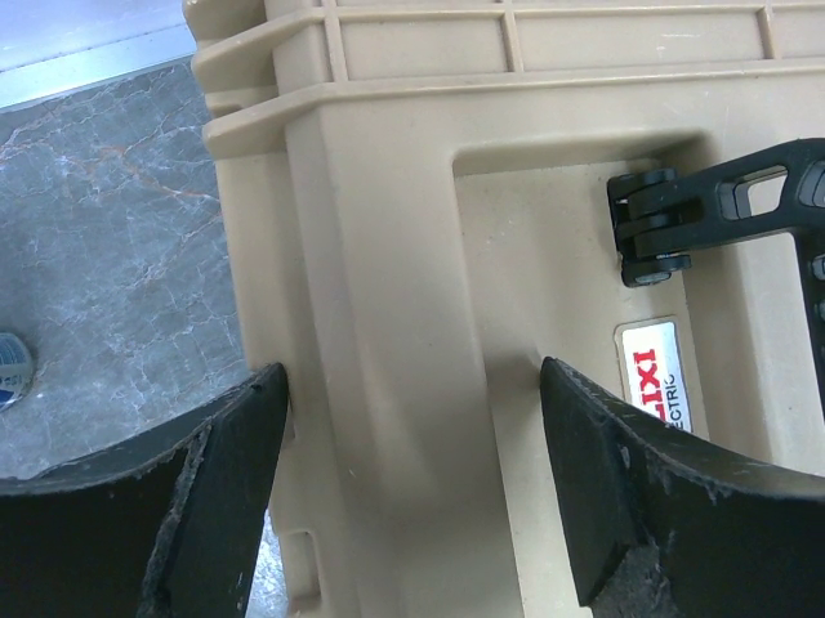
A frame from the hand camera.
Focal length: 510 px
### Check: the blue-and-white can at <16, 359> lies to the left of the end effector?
yes

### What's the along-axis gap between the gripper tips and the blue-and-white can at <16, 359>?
roughly 0.078m

